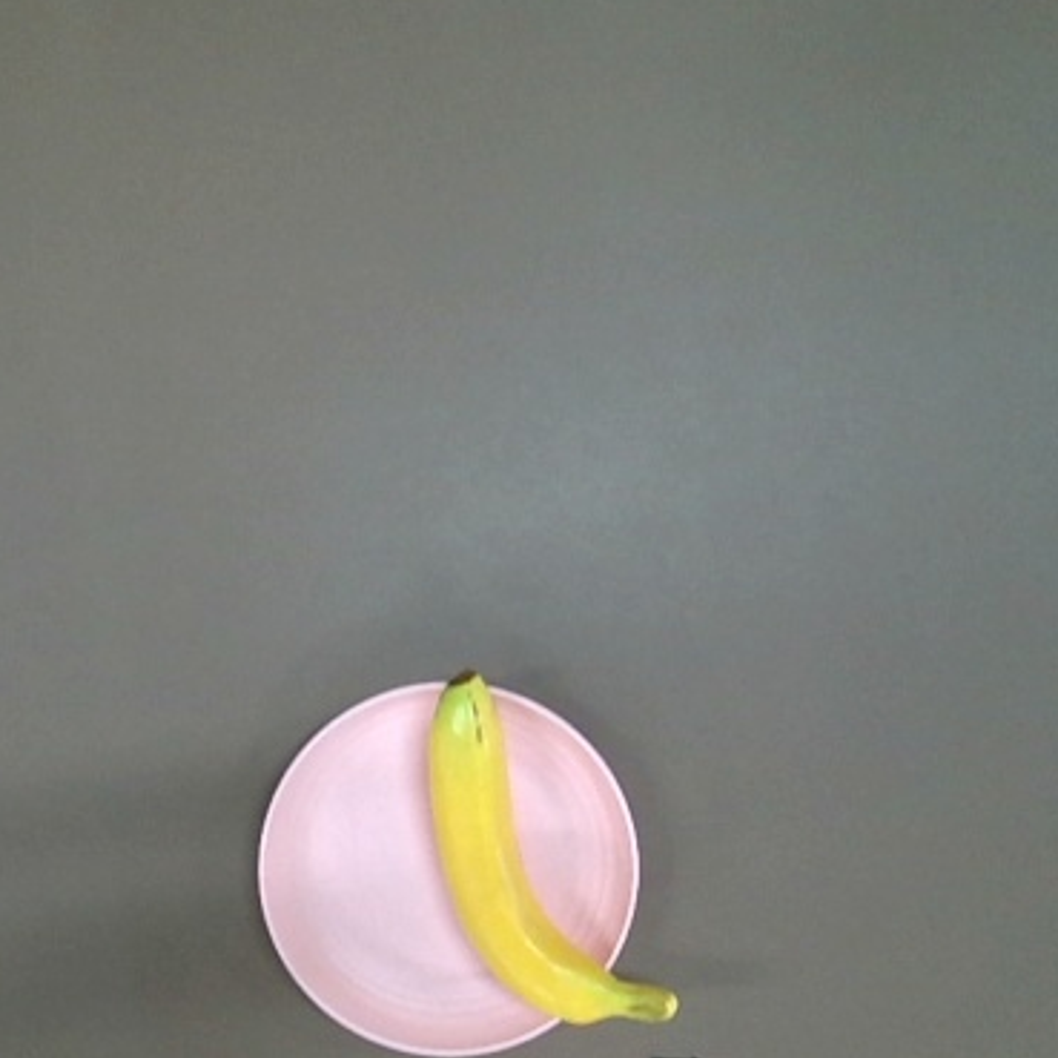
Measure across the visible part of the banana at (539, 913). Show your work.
Physical span: about 17.2 cm
Endpoints: (430, 733), (604, 1020)
Span in pixels = sqrt((604 - 430)^2 + (1020 - 733)^2) = 336 px
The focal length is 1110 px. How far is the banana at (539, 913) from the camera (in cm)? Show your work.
Depth = focal length * physical span / span in pixels = 1110 * 17.2 / 336 = 56.8 cm
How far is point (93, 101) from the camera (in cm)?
57.6
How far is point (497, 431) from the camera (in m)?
0.581
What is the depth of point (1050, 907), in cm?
59.0
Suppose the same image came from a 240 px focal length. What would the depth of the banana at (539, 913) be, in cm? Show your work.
Depth = focal length * physical span / span in pixels = 240 * 17.2 / 336 = 12.3 cm
